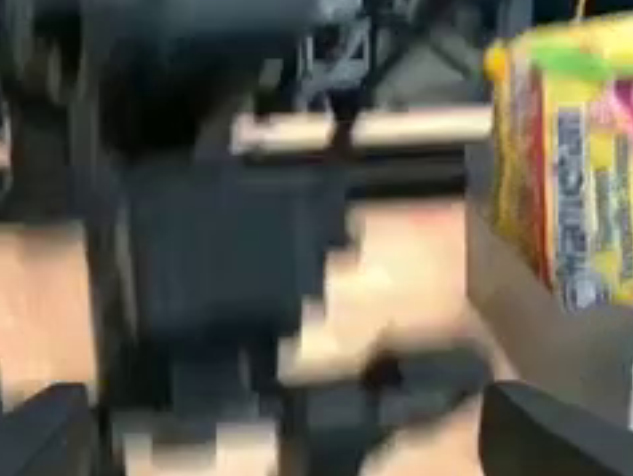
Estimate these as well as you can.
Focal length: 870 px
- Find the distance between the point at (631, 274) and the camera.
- About 41.6 centimeters from the camera.
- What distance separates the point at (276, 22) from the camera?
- That's 19.2 centimeters.
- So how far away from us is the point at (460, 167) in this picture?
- Looks like 61.6 centimeters.
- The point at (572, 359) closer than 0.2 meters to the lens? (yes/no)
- No.
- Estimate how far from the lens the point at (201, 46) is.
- Depth: 19.5 centimeters.
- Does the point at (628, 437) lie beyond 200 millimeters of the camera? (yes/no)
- No.
